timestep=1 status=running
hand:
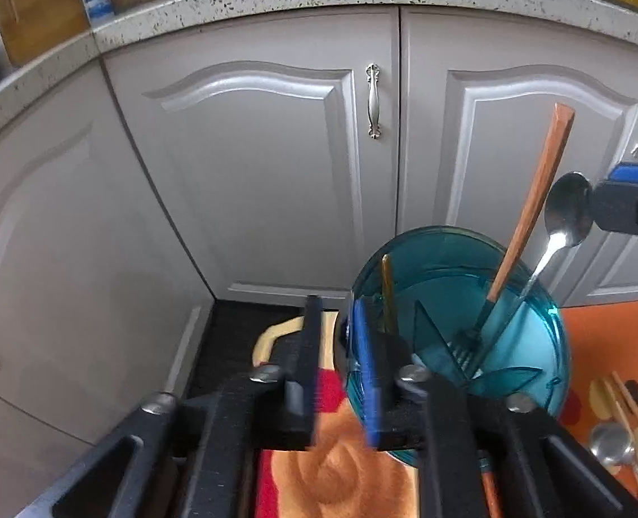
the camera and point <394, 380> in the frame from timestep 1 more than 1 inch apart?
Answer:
Yes.
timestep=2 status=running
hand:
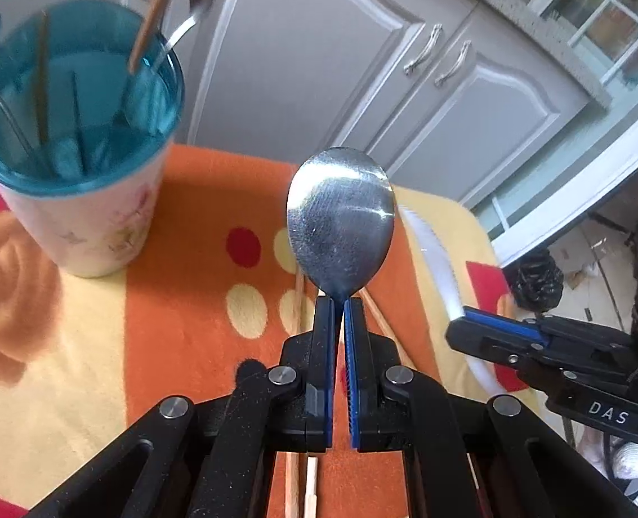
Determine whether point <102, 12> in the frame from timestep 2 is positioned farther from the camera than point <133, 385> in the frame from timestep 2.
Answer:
No.
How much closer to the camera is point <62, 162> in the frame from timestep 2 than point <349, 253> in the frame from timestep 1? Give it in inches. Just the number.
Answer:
19.4
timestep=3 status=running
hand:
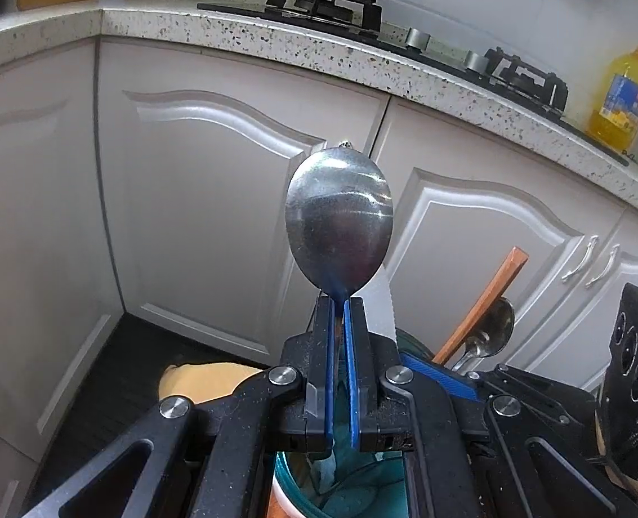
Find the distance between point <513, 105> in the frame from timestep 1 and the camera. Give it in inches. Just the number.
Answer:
14.9
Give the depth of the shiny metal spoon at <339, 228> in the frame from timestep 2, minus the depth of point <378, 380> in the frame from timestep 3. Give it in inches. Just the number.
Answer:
1.3
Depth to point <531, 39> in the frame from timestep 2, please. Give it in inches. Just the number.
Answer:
17.1
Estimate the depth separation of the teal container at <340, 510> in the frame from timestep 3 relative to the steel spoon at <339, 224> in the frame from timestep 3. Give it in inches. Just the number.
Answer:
3.7
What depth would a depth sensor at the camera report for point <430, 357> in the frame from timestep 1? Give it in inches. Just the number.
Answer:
7.8
